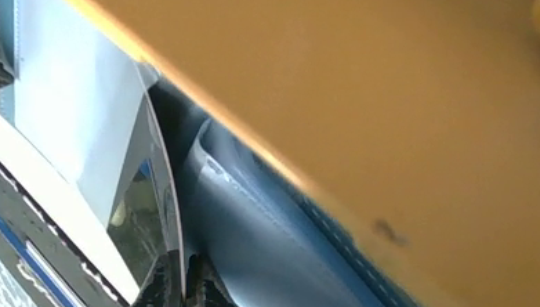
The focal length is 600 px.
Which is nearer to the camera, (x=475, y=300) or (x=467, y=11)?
(x=475, y=300)

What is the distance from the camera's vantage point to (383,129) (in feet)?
0.170

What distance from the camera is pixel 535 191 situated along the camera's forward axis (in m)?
0.050

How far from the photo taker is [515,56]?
61 millimetres

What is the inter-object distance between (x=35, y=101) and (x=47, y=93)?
11 mm

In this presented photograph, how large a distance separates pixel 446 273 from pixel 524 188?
12 mm

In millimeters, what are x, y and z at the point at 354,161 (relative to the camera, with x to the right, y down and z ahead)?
(6, 1, 49)

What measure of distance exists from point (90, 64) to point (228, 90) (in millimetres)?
110

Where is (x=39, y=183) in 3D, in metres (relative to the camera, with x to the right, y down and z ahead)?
(-0.098, 0.012, 0.243)

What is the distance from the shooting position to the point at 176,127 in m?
0.138

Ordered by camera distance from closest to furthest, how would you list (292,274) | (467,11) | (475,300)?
(475,300) → (467,11) → (292,274)

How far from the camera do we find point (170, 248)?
0.492 ft

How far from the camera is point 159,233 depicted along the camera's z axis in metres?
0.162

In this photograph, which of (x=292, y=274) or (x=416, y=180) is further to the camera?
(x=292, y=274)

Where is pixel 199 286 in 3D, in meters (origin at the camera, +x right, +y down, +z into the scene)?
(-0.014, 0.026, 0.114)

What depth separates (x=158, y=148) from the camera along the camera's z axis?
139 millimetres

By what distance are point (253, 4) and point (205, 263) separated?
81 mm

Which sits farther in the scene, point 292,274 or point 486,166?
point 292,274

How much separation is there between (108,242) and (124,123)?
0.082 m

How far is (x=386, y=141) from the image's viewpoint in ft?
0.167

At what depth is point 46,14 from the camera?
5.97 inches

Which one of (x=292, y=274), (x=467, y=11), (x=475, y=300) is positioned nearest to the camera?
(x=475, y=300)
